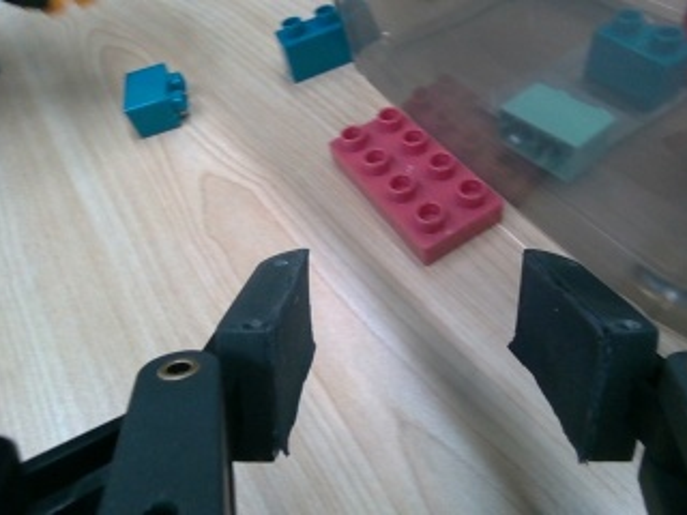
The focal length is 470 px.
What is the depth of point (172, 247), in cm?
16.9
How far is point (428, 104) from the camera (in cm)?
16.7
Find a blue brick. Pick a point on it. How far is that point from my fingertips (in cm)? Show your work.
Where the fingertips would meet: pixel (413, 293), depth ≈ 11.2 cm
Blue brick: pixel (155, 108), depth ≈ 20.2 cm
Ahead = object depth - fingertip depth = 20.2 - 11.2 = 9.0 cm
Right of the fingertips ≈ -10.5 cm
Down from the fingertips ≈ -7.4 cm
Straight-line distance = √(ahead² + right² + down²) = √(9.0² + (-10.5)² + (-7.4)²) = 15.7 cm
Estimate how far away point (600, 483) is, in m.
0.107
